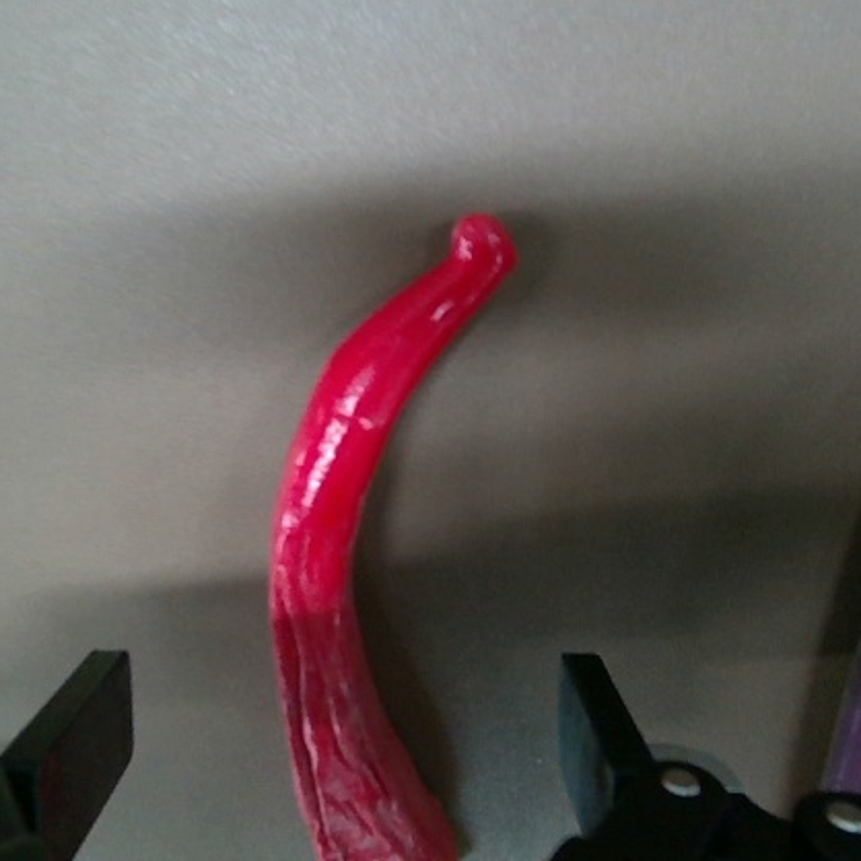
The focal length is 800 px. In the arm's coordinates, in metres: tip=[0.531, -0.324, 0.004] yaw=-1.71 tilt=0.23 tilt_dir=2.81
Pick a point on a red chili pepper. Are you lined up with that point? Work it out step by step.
Red chili pepper: at (369, 808)
Where the gripper would land: (345, 677)
Offset right in the picture ~ 0.005 m
Offset up in the picture ~ -0.022 m
Picture right, in the arm's axes = (cos(yaw), sin(yaw)) = (cos(-1.71), sin(-1.71)) = (-0.139, -0.990)
Picture up, in the arm's axes = (-sin(yaw), cos(yaw)) = (0.990, -0.139)
Move = offset right * picture right + offset up * picture up = 0.005 * (-0.139, -0.990) + (-0.022) * (0.990, -0.139) = (-0.022, -0.002) m
Target = tip + move = (0.531, -0.324) + (-0.022, -0.002) = (0.509, -0.326) m
Length of the move = sqrt((-0.022)**2 + (-0.002)**2) = 0.022 m
Lined up (within 0.02 m)? 0.022 >= 0.02, so no
